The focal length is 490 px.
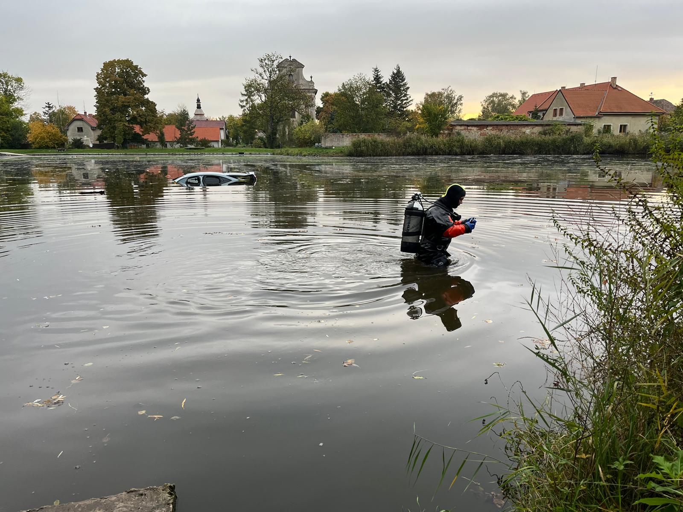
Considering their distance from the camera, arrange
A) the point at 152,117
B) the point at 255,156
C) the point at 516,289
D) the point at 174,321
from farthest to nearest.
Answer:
the point at 152,117, the point at 255,156, the point at 516,289, the point at 174,321

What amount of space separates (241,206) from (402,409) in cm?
1214

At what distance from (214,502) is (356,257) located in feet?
19.0

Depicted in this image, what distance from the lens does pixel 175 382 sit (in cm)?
441

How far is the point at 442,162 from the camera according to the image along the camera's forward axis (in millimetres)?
40531

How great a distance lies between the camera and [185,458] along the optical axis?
338cm

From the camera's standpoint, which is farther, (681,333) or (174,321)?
(174,321)

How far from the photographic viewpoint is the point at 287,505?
2.96 meters

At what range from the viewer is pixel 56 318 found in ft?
19.1

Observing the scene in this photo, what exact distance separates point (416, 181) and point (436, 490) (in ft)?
69.4

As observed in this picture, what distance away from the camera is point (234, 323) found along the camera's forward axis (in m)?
5.71

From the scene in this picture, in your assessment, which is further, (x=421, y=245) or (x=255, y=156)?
(x=255, y=156)

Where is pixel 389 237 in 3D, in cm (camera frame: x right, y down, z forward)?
(100, -38, 1011)

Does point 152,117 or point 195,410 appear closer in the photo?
point 195,410

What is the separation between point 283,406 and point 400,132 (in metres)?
57.5

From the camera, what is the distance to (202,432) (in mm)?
3658

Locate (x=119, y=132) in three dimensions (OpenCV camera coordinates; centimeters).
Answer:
(-2996, -1676, 6594)

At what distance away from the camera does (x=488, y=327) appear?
18.5ft

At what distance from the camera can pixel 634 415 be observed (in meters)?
2.62

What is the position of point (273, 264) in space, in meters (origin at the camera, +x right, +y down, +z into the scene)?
(-1.12, 0.14, 8.02)

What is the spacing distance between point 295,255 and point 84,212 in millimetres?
8148

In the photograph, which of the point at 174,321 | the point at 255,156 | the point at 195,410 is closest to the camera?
the point at 195,410

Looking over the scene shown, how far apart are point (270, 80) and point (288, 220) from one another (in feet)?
202
